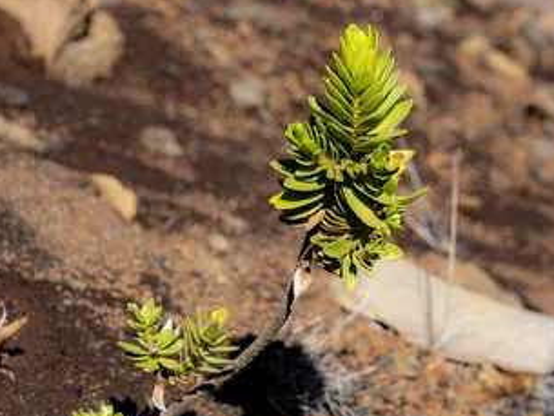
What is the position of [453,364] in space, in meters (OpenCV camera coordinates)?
(0.76, 0.67, 5.04)

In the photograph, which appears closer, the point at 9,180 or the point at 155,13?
the point at 9,180

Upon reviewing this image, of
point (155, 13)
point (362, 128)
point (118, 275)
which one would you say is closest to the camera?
point (362, 128)

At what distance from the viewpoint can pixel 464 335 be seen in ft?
16.5

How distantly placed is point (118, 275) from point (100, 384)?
0.68 m

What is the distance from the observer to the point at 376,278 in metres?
5.15

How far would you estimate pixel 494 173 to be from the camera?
705cm

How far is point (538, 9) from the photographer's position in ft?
29.6

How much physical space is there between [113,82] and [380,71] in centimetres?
353

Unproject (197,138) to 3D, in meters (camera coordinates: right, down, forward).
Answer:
(-0.42, -0.36, 6.13)

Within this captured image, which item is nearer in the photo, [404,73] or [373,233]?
[373,233]

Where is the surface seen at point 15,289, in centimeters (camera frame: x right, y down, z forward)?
(-99, 31, 445)

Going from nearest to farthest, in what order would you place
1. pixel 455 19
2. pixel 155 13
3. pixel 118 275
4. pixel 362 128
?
pixel 362 128
pixel 118 275
pixel 155 13
pixel 455 19

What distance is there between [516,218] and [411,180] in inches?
26.3

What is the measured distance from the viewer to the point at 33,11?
19.4 feet

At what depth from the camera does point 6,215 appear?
15.6 ft

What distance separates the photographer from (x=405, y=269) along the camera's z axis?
210 inches

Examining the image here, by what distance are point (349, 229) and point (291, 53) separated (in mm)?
4113

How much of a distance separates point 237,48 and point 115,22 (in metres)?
0.93

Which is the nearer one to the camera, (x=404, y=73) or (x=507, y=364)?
(x=507, y=364)

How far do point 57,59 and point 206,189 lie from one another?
1.08m

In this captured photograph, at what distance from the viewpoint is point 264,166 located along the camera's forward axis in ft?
20.1

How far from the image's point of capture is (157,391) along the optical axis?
142 inches
